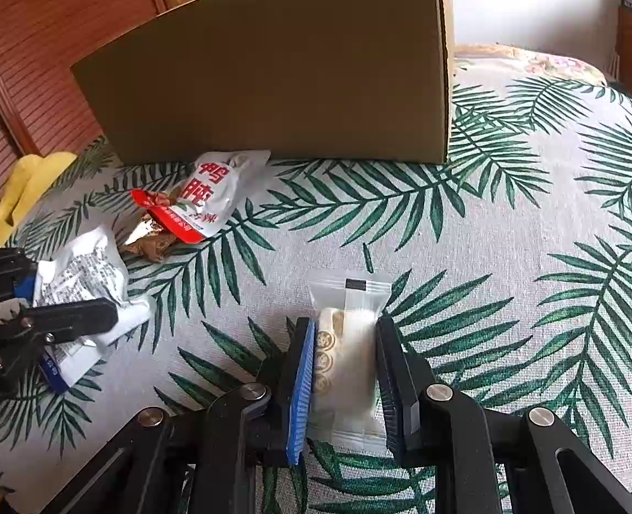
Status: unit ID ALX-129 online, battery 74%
1. From where the camera sits, does the leaf-print cloth at (545, 228) lie nearer than the white-and-red packet at (212, 198)?
yes
2. Give me the range from the camera to pixel (624, 260). Give it in centimetres.
I'd estimate 11.3 cm.
3. Checking: how far is pixel (510, 431) from my camera right now? Give it in centimetres.
Depth: 6.5 cm.
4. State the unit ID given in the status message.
ALX-129
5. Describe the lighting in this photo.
Soft daylight, fairly even.
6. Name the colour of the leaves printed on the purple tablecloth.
Green, but the cloth is light grey, not purple.
7. What's the difference between how far pixel (84, 196) is and how far pixel (513, 187) is from the camera? Give it in centimetres.
My estimate is 12.5 cm.
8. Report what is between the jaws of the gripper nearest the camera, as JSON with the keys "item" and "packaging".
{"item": "pale, whitish snack-like item", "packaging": "clear plastic wrapper"}
